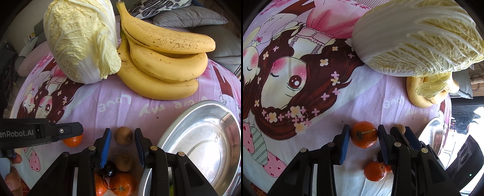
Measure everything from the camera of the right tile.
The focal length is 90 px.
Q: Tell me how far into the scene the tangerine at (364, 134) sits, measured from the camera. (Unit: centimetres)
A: About 10.7 cm.
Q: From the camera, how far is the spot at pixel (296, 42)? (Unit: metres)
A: About 0.091 m.
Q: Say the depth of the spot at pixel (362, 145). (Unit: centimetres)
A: About 10.9 cm.
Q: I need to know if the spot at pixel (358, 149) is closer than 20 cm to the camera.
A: Yes.
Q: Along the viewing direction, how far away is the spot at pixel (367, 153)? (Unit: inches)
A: About 5.6 in.
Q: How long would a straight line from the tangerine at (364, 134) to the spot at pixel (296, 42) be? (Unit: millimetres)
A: About 168 mm.
